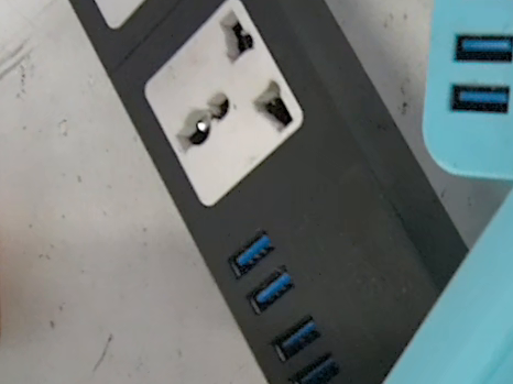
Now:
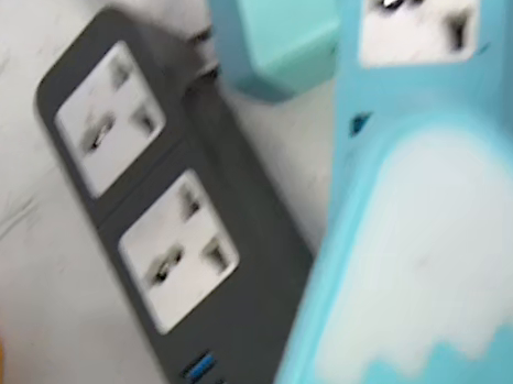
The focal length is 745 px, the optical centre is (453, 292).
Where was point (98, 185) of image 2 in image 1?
[114, 14]
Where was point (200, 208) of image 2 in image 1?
[253, 45]
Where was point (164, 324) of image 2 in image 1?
[207, 194]
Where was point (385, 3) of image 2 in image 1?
out of view
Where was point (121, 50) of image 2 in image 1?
out of view
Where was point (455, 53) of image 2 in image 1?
out of view
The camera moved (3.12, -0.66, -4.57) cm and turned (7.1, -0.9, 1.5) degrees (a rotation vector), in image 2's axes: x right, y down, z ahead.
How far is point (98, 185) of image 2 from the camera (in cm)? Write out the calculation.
Same point in image 1: (114, 14)
Lens distortion: small, but non-square pixels can throw off triangulation
Depth by eye ≈ 23.8 cm
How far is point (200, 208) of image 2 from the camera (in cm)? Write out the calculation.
Same point in image 1: (253, 45)
Lens distortion: small, but non-square pixels can throw off triangulation
Depth by eye ≈ 22.2 cm
